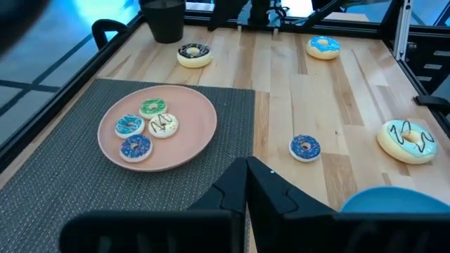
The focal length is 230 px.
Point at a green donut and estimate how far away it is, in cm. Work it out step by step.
Pixel: (153, 106)
Edges: (139, 113), (164, 102)
Apparent span = √((164 − 139)² + (113 − 102)²) = 27 px
Physical span ≈ 4.9 cm
Distance from the camera = focal length × physical span / apparent span = 230 × 4.9 / 27 = 41.7 cm
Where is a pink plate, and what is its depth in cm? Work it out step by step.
Pixel: (177, 148)
Edges: (98, 140), (215, 117)
Apparent span = √((215 − 98)² + (140 − 117)²) = 119 px
Physical span ≈ 19.3 cm
Distance from the camera = focal length × physical span / apparent span = 230 × 19.3 / 119 = 37.3 cm
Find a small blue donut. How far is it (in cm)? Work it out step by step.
Pixel: (305, 147)
Edges: (290, 148), (320, 148)
Apparent span = 320 − 290 = 30 px
Physical span ≈ 4.8 cm
Distance from the camera = focal length × physical span / apparent span = 230 × 4.8 / 30 = 36.8 cm
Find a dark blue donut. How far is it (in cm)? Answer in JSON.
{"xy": [138, 140], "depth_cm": 36.3}
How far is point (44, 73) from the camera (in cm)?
204.9
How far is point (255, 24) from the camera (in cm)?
67.6
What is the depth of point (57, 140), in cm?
38.5
